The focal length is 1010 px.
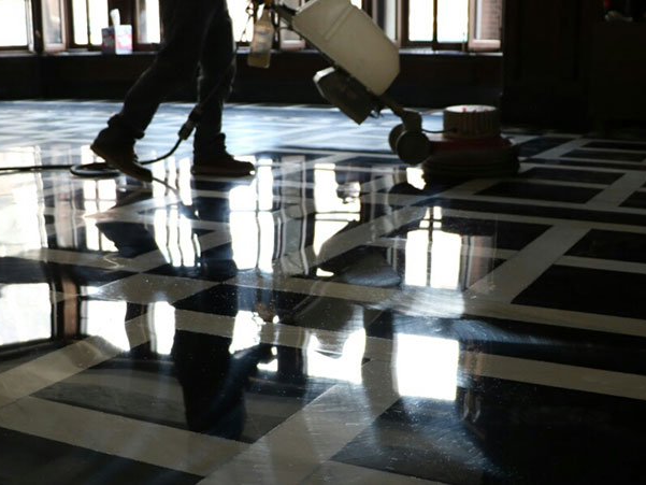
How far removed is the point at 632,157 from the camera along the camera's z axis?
12.1ft

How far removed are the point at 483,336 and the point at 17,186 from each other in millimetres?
1908

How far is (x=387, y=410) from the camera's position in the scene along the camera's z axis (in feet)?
3.77

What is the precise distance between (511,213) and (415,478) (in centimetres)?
157

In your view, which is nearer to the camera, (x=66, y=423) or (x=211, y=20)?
(x=66, y=423)

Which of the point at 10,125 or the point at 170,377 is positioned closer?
the point at 170,377

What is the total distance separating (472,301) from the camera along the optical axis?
5.33 feet

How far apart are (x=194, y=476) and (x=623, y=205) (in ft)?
6.16

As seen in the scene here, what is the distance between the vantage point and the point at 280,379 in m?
1.25

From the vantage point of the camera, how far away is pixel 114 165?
2.88 metres

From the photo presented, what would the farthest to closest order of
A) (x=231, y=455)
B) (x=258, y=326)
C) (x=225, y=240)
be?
(x=225, y=240) → (x=258, y=326) → (x=231, y=455)

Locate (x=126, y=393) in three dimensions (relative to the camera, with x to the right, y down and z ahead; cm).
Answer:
(-24, 18, 121)

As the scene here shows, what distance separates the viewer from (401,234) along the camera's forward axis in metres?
2.19

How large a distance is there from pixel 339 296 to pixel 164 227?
29.6 inches

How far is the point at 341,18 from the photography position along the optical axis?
2.76m

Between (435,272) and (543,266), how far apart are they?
0.70 feet

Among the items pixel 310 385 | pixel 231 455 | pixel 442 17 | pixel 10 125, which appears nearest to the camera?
pixel 231 455

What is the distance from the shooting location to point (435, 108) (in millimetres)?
6254

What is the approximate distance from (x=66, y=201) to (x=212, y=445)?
68.3 inches

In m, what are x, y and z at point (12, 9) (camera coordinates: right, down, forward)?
(-2.37, -1.78, 7.67)

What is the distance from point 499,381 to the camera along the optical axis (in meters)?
1.25

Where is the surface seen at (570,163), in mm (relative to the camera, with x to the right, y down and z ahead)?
(855, -271, 3482)

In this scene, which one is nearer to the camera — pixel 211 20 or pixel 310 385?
pixel 310 385
